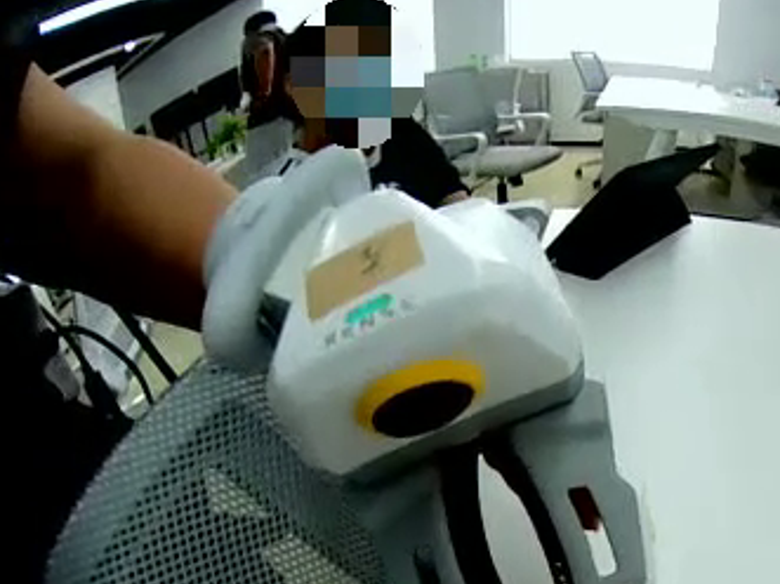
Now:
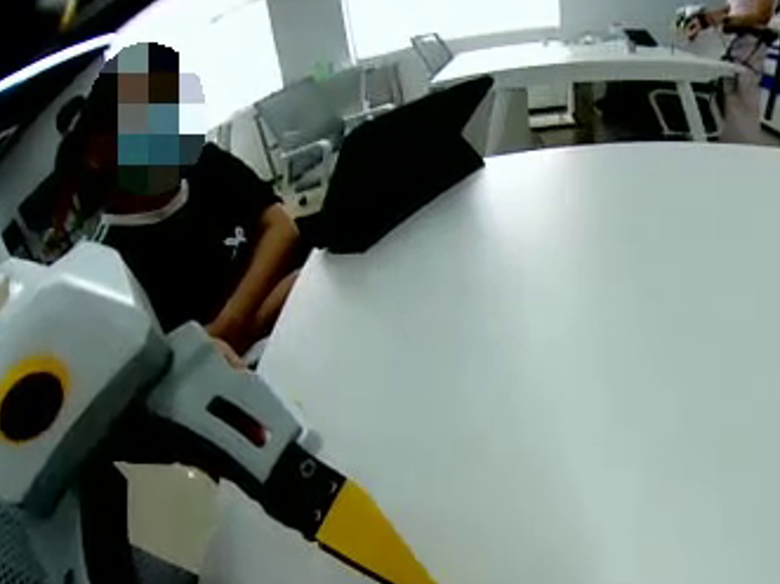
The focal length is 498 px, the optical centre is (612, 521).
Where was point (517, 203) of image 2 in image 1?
[729, 276]
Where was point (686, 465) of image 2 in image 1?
out of view
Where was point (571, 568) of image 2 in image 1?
out of view
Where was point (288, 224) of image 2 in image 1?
hidden
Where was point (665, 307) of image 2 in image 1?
out of view
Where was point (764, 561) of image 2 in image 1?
out of view
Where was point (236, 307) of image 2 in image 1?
hidden
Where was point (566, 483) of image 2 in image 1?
out of view
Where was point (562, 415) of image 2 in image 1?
out of view
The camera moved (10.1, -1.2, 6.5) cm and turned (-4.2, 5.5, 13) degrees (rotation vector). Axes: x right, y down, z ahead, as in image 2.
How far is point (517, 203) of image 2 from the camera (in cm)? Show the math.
Match in image 1: (729, 276)
Lens distortion: too large to triangulate
Depth ≈ 38.5 cm
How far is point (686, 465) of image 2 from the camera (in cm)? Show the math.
Match in image 1: out of view, so can't triangulate
Depth ≈ 22.6 cm
